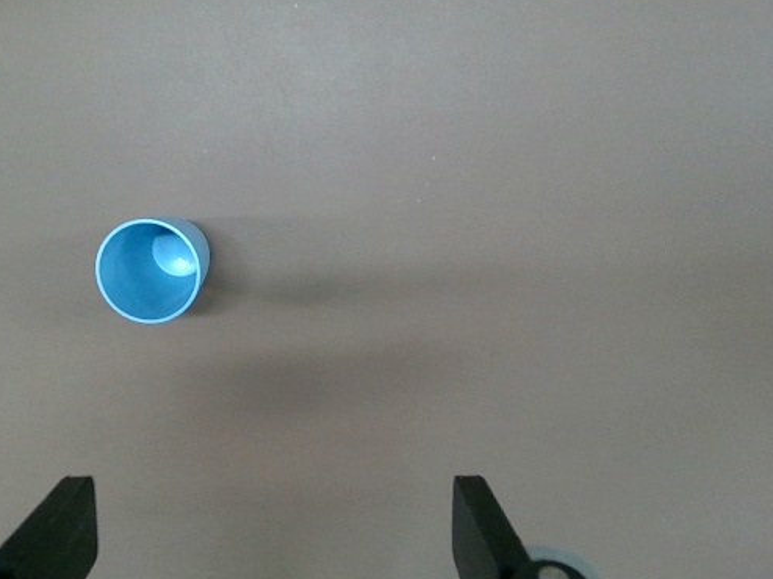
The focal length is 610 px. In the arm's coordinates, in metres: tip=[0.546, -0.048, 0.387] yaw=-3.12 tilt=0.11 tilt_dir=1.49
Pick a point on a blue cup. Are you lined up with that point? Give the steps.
Blue cup: pixel (151, 265)
Going straight down, the gripper lands at: (308, 244)
Gap right in the image ≈ -0.141 m
Gap up in the image ≈ -0.014 m
Image right, in the arm's axes = (cos(yaw), sin(yaw)) = (cos(-3.12), sin(-3.12)) = (-1.000, -0.022)
Image up, in the arm's axes = (-sin(yaw), cos(yaw)) = (0.022, -1.000)
Move = gap right · image right + gap up · image up = -0.141 · (-1.000, -0.022) + (-0.014) · (0.022, -1.000) = (0.141, 0.017) m
Goal = tip + move = (0.546, -0.048) + (0.141, 0.017) = (0.687, -0.031) m
Distance to move = √(0.141² + 0.017²) = 0.142 m
Lined up (within 0.02 m)? 0.142 ≥ 0.02, so no
